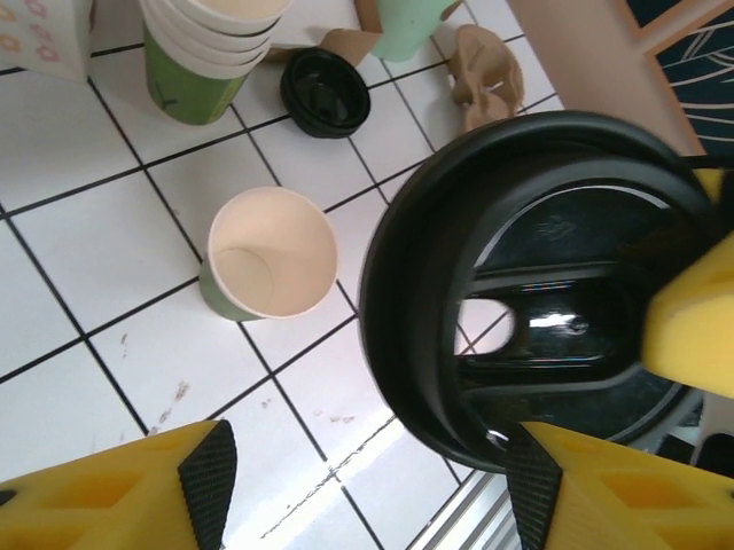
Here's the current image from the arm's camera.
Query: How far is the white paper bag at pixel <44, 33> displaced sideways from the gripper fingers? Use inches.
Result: Estimate: 8.9 in to the left.
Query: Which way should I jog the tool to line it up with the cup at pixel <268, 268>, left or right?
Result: I'm going with left.
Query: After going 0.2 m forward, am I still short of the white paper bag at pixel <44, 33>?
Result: yep
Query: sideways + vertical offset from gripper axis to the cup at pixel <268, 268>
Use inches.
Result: The gripper should go 3.4 in to the left and 3.8 in down.
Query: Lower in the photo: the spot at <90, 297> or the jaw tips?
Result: The jaw tips are lower in the photo.
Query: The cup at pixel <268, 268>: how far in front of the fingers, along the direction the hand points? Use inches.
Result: Still 11.3 in.
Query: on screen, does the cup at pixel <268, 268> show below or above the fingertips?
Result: The cup at pixel <268, 268> appears above the fingertips in the image.
